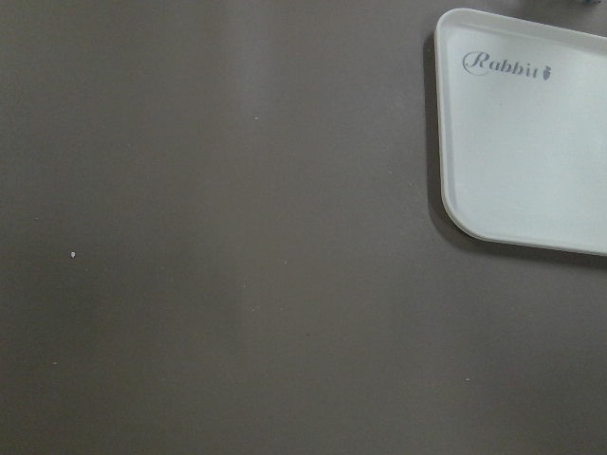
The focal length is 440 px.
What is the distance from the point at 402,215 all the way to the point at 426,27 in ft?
0.618

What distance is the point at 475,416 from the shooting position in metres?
0.283

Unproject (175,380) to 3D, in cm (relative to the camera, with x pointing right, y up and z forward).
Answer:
(-7.6, -8.9, 26.1)

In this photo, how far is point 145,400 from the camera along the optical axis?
0.837 feet

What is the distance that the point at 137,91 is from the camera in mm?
323

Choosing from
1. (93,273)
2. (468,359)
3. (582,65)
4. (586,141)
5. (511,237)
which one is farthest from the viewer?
(582,65)

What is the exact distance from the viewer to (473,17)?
398 millimetres

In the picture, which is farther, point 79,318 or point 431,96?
point 431,96

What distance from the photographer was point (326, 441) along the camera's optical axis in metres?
0.263

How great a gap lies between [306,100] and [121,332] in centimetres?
21.3

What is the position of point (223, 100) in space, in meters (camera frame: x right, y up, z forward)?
(-0.061, 0.097, 0.332)

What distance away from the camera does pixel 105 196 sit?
0.959 feet

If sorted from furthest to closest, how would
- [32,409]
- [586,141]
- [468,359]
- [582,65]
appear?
[582,65] > [586,141] > [468,359] > [32,409]

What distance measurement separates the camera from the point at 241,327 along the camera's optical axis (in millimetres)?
278

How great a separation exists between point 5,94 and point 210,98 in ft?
0.459

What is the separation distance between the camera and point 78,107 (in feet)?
1.020

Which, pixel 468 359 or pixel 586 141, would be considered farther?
pixel 586 141

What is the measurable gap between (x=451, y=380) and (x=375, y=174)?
0.153 meters

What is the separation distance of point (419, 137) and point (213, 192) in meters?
0.168

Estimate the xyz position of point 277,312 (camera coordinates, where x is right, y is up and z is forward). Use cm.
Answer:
(-1.7, -5.3, 28.5)

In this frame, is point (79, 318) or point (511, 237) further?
point (511, 237)

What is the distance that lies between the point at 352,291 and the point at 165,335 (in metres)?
0.123

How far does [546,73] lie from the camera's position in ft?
1.302
